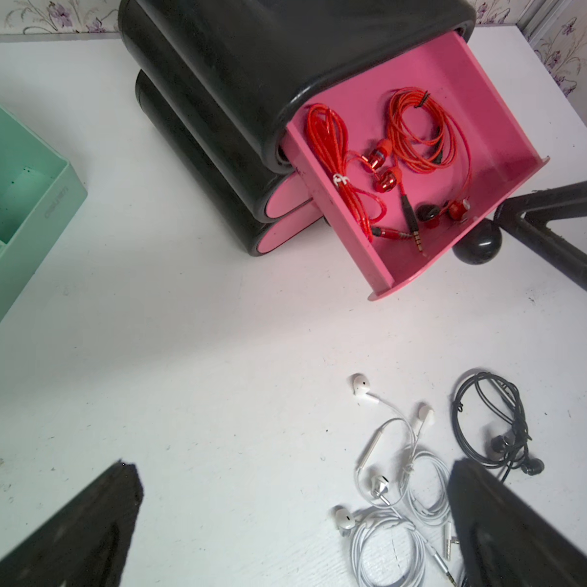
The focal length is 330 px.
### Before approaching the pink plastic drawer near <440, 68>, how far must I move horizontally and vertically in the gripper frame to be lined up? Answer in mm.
Shift 114 millimeters to the right and 117 millimeters up.

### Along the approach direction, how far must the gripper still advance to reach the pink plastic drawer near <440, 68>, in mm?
I'd say 242 millimeters.

